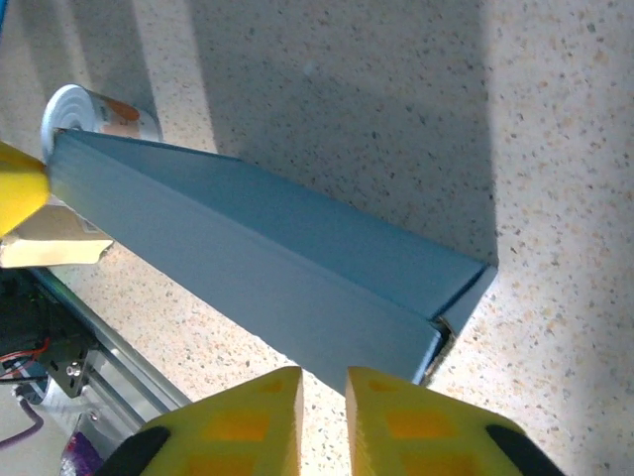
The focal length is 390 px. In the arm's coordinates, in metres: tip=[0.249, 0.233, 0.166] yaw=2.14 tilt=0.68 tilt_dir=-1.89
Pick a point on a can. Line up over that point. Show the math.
Can: at (75, 108)
Spot straight below the gripper: (363, 360)
Error right in the picture ≈ -0.264 m
Error up in the picture ≈ 0.153 m
Picture right, in the arm's axes = (cos(yaw), sin(yaw)) = (cos(2.14), sin(2.14)) = (-0.539, 0.842)
Picture up, in the arm's axes = (-sin(yaw), cos(yaw)) = (-0.842, -0.539)
Move = error right · picture right + error up · picture up = -0.264 · (-0.539, 0.842) + 0.153 · (-0.842, -0.539) = (0.013, -0.305) m
New position = tip + move = (0.249, 0.233) + (0.013, -0.305) = (0.262, -0.072) m
Length of the move = √(0.013² + (-0.305)²) = 0.305 m
Lined up already (within 0.02 m)? 0.305 ≥ 0.02, so no
